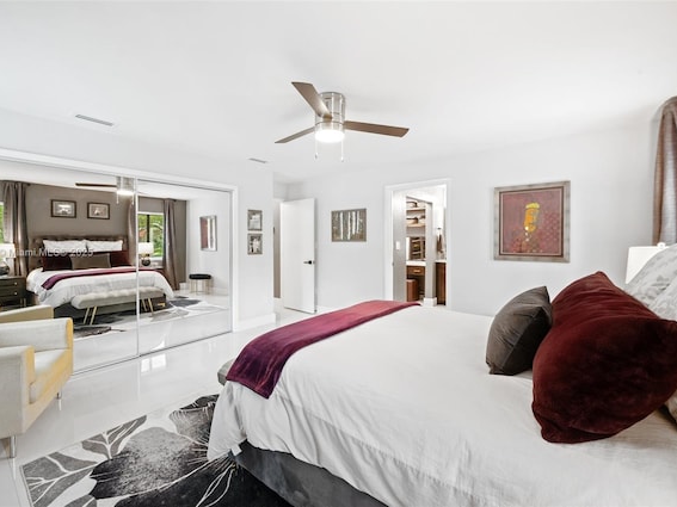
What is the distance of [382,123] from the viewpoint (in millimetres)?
3314

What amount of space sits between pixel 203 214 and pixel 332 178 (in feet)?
7.79

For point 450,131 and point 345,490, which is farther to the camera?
point 450,131

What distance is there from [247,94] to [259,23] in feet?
2.88

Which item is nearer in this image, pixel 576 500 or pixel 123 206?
pixel 576 500

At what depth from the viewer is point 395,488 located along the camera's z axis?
48.6 inches

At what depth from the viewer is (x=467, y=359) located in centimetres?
171

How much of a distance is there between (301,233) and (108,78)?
4.13 meters

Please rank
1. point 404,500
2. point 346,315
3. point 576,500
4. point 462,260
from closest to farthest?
point 576,500
point 404,500
point 346,315
point 462,260

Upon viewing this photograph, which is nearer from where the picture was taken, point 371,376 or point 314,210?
point 371,376

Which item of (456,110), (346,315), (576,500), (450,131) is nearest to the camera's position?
(576,500)

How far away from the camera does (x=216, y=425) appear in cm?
184

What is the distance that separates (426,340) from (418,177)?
11.1 ft

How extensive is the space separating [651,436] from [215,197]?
4607 mm

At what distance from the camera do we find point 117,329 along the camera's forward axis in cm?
371

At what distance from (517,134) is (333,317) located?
296 centimetres

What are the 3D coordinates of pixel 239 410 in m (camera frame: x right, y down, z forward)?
(-0.54, 0.86, 1.78)

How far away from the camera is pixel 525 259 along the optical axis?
13.4 feet

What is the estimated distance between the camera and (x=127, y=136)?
3.53 meters

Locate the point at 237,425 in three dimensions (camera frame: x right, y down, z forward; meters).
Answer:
(-0.55, 0.93, 1.77)

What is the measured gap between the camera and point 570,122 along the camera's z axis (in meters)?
3.39

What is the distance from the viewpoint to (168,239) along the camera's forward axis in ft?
13.5

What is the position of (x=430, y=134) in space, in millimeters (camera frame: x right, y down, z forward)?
(996, -1306, 3689)
